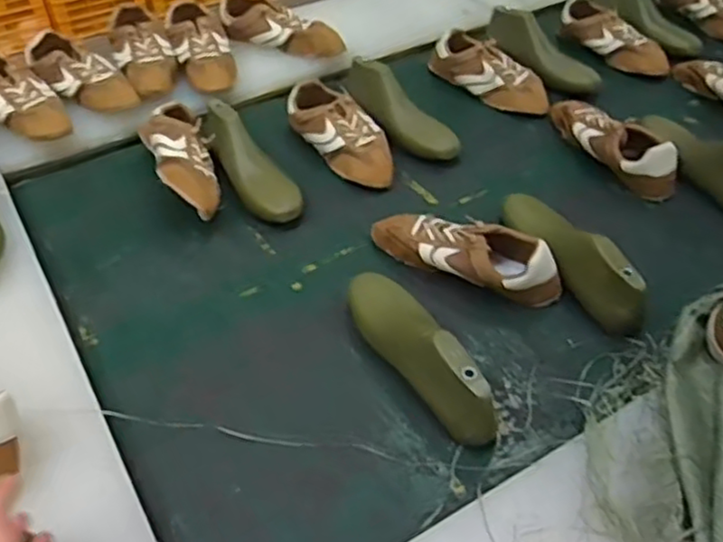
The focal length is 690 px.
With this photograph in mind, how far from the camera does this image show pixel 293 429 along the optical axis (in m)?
0.792

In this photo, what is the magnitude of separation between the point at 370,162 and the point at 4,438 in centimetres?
64.1

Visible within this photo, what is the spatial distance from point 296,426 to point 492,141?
0.757 metres

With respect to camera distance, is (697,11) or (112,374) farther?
(697,11)

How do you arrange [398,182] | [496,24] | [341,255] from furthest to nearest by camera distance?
[496,24]
[398,182]
[341,255]

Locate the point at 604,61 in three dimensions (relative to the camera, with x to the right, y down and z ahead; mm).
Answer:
(486, -419, 1383)

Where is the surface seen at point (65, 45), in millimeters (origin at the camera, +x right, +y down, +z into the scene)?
(-528, -402, 1232)

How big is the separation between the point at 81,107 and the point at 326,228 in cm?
48.9

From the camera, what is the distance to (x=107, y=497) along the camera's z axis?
2.242ft

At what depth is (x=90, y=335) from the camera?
0.891 m

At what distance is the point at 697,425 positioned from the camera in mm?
730

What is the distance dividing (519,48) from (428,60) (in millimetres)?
186

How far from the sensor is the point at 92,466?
70.8 centimetres

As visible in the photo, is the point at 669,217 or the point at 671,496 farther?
the point at 669,217

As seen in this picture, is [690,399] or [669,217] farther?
[669,217]

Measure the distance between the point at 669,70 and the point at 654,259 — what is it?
1.532 feet

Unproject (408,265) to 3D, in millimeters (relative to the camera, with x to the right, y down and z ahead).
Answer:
(66, -8, 982)

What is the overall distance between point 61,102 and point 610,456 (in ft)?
3.304

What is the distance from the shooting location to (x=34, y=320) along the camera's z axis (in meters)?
0.868

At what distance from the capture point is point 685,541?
0.622 metres

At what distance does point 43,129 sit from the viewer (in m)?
1.099

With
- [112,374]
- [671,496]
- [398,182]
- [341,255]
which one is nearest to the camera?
[671,496]

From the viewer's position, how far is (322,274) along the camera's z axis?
967 mm
